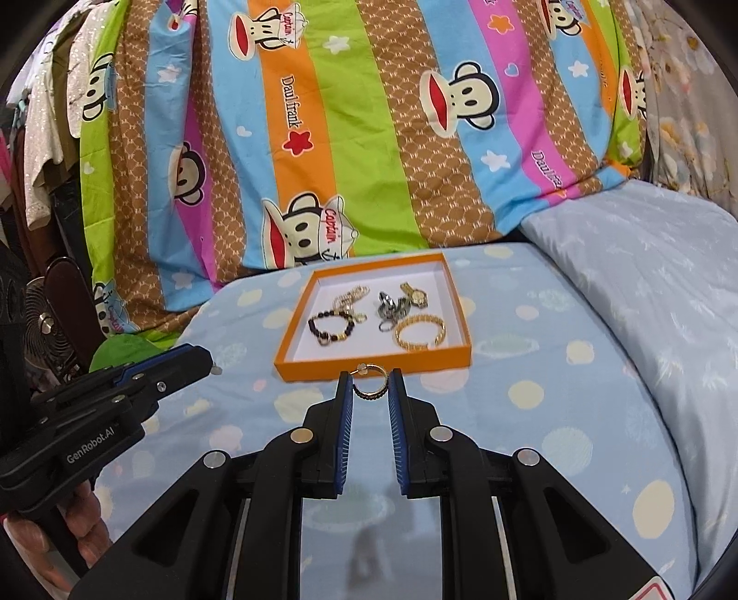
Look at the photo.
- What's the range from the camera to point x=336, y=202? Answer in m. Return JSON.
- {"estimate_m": 0.57}
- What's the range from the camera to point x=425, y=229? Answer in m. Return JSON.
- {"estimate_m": 0.52}
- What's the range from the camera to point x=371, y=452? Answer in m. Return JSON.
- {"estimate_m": 0.23}
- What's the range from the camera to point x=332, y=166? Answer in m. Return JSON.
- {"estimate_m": 0.56}
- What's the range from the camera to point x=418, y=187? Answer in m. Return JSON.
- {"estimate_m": 0.54}
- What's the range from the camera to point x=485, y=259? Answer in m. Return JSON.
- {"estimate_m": 0.44}
